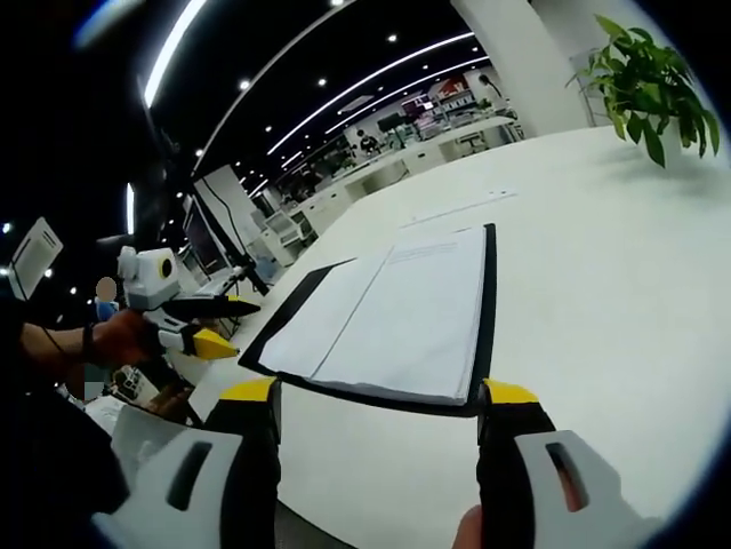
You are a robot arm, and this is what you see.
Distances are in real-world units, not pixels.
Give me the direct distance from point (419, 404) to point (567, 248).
26 centimetres
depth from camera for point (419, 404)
20 centimetres
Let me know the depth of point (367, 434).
19 centimetres
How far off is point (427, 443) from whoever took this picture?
16 centimetres
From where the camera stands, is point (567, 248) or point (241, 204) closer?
point (567, 248)
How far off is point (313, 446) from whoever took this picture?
20 centimetres
